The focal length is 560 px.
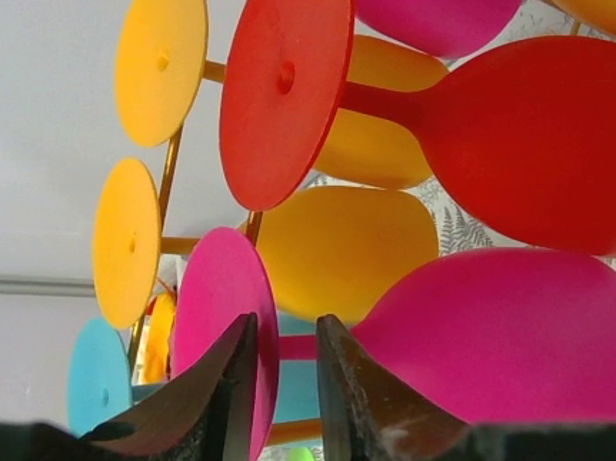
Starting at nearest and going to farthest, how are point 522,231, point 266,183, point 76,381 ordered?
1. point 266,183
2. point 522,231
3. point 76,381

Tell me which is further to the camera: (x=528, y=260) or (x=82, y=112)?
(x=82, y=112)

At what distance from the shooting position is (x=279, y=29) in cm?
16.0

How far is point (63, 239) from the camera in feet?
2.902

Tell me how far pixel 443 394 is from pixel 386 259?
0.114 meters

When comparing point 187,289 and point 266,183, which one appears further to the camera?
point 187,289

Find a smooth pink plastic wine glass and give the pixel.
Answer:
[513, 333]

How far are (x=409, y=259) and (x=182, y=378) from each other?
0.722ft

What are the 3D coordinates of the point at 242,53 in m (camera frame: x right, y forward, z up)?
(-0.021, 0.176, 0.055)

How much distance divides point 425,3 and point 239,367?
0.225 meters

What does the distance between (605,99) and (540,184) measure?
33 millimetres

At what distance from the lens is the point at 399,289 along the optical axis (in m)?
0.209

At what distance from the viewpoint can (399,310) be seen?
19.8cm

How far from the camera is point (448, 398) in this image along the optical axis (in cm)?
18.6

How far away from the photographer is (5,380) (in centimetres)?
94.8

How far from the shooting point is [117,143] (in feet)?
2.199

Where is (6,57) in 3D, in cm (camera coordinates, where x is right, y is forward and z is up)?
(-28.2, 51.4, 16.2)

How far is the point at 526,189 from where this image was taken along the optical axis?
0.605 ft
